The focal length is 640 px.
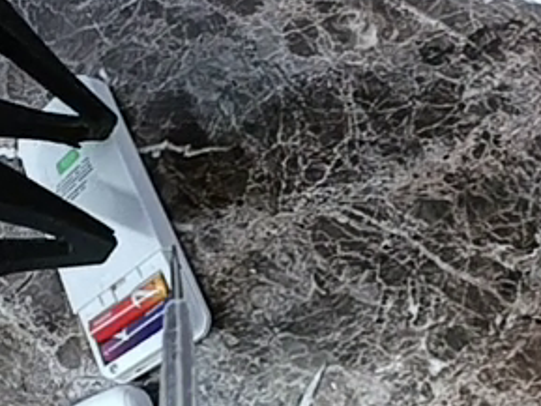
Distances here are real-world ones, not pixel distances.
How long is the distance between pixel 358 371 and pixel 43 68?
0.542 ft

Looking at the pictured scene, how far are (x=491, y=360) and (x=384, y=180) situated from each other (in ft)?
0.24

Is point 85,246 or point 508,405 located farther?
point 85,246

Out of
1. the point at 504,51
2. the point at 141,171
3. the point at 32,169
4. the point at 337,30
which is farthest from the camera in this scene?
the point at 32,169

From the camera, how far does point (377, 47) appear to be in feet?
0.78

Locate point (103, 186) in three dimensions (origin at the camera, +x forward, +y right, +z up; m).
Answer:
(0.266, -0.071, 0.007)

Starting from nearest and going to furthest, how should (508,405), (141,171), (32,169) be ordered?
(508,405)
(141,171)
(32,169)

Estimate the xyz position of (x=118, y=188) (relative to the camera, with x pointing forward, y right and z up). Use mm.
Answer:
(264, -63, 6)

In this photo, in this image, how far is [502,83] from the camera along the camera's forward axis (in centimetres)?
21.1

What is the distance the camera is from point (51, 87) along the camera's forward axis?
0.24m

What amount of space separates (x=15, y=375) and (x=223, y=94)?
17.4 centimetres

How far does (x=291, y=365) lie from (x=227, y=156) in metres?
0.09

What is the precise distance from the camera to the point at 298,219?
9.44 inches

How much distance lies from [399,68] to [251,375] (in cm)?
12.6

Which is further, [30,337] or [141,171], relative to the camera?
[30,337]

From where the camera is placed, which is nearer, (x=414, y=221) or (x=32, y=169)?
(x=414, y=221)

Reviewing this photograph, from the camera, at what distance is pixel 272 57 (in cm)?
25.9

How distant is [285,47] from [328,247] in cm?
8.4

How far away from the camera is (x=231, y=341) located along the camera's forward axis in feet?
0.80

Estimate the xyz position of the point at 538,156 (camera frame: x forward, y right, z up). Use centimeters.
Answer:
(20.1, 8.9, 1.5)

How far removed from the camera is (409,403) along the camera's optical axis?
0.21 meters

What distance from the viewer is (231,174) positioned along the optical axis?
25.8 cm

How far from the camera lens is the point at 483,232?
8.11 inches
